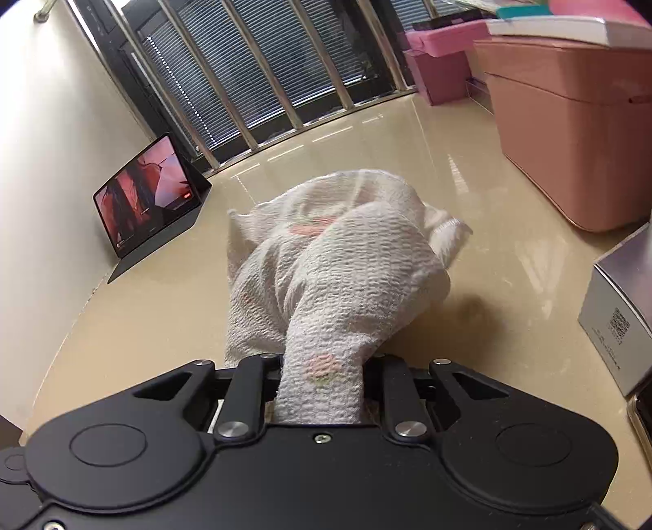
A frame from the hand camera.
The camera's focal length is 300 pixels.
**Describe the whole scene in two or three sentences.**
A black gripper reaches in from the bottom of the picture towards a crumpled white textured cloth on a glossy beige surface. A tablet-like screen stands on the left by a white wall, and pink containers and a grey box sit on the right. Metal bars run in front of a window with blinds at the back.

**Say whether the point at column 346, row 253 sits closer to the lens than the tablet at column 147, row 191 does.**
yes

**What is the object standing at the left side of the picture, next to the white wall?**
It is a tablet or similar device with a lit screen, propped up on a dark stand.

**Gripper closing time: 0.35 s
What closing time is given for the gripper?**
The gripper closing time is given as 0.35 s.

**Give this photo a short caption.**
Robot gripper at a crumpled white cloth

